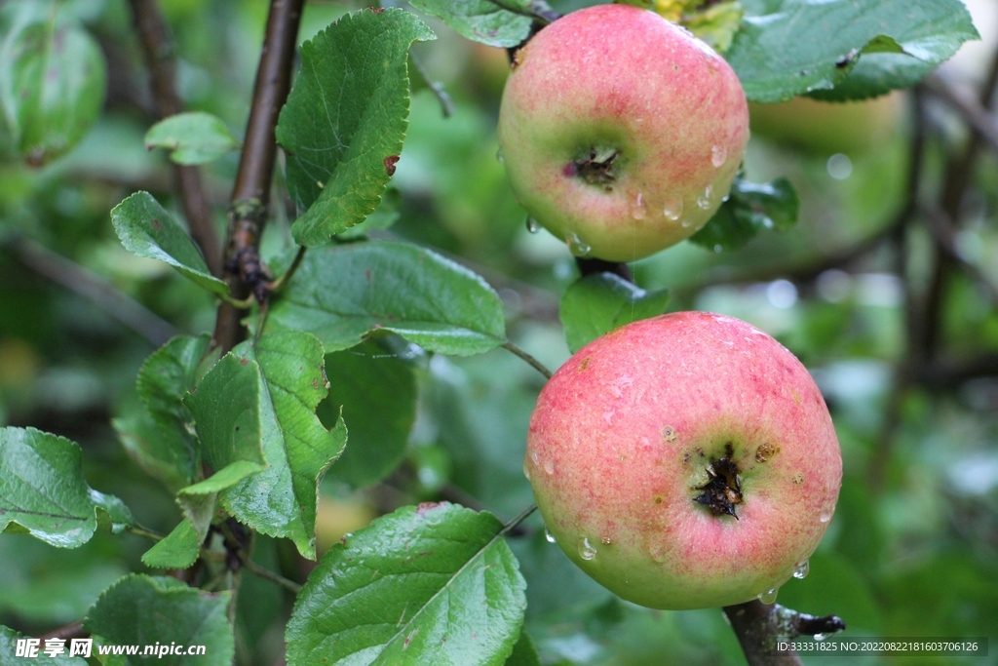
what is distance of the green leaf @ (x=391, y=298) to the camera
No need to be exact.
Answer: 338 millimetres
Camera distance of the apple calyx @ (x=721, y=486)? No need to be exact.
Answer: 282 millimetres
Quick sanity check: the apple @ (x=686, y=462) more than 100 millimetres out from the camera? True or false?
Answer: true
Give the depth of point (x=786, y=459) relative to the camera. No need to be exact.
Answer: 280 millimetres
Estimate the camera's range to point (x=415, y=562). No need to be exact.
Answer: 300 millimetres
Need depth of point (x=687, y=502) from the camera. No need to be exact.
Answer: 278 millimetres
